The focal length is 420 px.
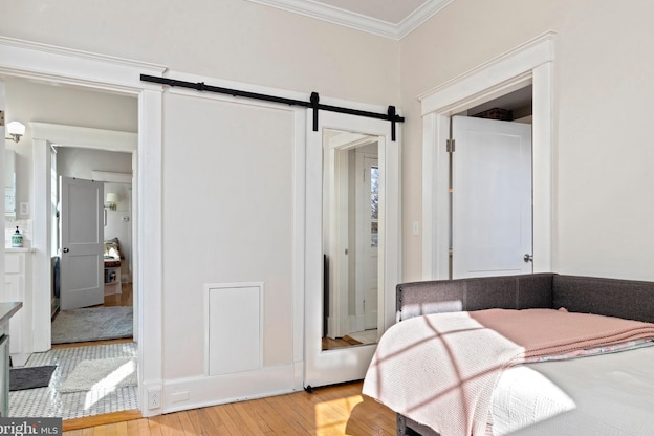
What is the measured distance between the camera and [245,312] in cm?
288

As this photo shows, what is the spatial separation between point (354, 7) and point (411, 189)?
1.45 metres

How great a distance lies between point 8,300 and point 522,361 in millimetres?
4172

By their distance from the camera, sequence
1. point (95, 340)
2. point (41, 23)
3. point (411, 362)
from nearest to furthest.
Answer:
point (411, 362) → point (41, 23) → point (95, 340)

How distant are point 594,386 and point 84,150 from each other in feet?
24.7

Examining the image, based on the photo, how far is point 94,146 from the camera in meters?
4.37

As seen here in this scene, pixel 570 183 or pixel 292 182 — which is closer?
pixel 570 183

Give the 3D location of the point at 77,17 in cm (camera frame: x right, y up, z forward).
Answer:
(-148, 119, 246)

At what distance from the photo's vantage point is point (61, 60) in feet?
7.85

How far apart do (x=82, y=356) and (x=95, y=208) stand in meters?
3.28

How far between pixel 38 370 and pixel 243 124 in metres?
2.71

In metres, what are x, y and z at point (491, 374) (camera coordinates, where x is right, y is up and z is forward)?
(0.50, -0.48, 1.28)

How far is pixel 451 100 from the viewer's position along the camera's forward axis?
9.58 feet

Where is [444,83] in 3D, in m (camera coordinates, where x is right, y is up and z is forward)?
(0.84, 0.96, 2.97)

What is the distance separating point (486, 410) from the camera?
49.0 inches

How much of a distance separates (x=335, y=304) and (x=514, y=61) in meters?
2.07

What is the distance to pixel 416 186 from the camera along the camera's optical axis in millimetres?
3281

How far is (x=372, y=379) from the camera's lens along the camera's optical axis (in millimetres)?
1794

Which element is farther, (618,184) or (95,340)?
(95,340)

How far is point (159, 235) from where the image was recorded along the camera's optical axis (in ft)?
8.60

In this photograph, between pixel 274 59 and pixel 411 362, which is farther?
pixel 274 59

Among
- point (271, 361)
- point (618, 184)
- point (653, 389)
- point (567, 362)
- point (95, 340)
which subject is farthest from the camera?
point (95, 340)

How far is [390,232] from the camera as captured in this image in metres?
3.38
